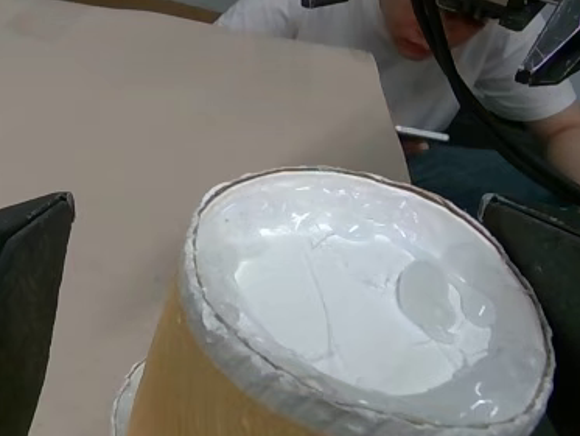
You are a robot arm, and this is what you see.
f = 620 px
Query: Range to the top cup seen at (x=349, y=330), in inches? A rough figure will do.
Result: roughly 3 in
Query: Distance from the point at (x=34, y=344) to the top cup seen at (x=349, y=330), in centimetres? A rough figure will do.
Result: roughly 4 cm
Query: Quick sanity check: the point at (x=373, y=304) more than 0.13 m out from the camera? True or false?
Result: false
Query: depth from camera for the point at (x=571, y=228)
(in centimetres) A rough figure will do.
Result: roughly 9 cm
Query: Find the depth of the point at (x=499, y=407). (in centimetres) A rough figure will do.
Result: roughly 7 cm
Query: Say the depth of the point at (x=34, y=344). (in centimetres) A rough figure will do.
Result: roughly 8 cm
